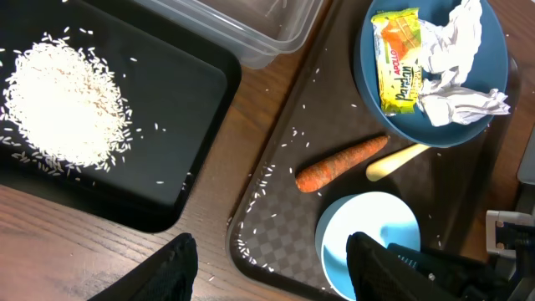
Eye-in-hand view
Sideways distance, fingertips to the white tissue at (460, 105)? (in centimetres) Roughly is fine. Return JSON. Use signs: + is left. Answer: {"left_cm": -23}
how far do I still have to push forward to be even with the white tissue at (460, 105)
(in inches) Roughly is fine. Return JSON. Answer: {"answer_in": 10}
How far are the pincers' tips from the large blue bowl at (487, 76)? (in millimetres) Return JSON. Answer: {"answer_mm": 386}
